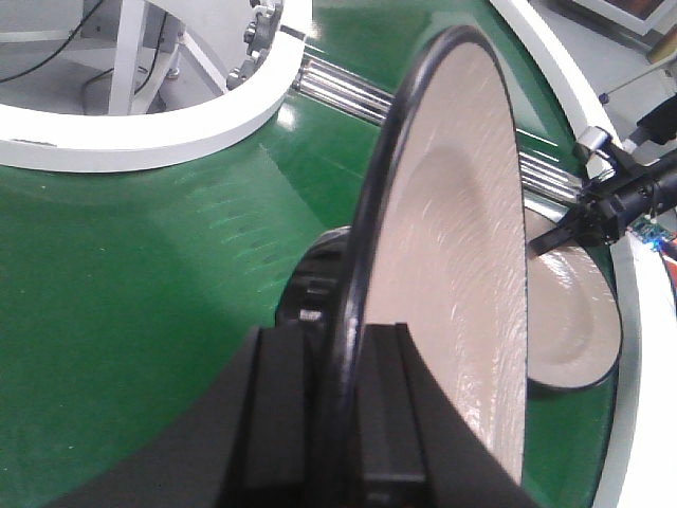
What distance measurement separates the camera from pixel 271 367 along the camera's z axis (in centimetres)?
9.4

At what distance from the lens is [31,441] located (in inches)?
13.46

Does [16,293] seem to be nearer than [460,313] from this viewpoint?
No

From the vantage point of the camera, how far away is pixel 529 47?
3.156ft

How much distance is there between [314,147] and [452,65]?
1.541 feet

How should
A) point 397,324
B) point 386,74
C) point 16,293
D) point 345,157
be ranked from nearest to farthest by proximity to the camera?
point 397,324 < point 16,293 < point 345,157 < point 386,74

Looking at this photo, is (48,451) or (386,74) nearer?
(48,451)

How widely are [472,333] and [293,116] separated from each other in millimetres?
451

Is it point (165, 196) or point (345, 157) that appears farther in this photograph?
point (345, 157)

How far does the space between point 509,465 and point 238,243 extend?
1.060ft

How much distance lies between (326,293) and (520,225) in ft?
0.32

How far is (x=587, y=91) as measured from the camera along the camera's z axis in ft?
3.00

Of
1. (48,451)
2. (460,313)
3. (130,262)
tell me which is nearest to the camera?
(460,313)

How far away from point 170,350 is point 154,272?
2.79 inches

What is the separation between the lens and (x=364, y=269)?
9.4 centimetres

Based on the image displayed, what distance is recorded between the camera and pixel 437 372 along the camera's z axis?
0.708ft

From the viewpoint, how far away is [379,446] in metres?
0.07

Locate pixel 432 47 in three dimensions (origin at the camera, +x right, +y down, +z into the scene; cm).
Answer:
(2.5, -4.4, 12.8)

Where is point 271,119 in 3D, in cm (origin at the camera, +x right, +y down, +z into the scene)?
(-6.7, -13.0, 61.5)

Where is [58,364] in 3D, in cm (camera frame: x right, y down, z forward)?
(-19.2, 9.6, 37.5)

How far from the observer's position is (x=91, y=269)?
1.390 ft

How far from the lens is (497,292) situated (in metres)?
0.25

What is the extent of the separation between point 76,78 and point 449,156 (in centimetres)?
149.4
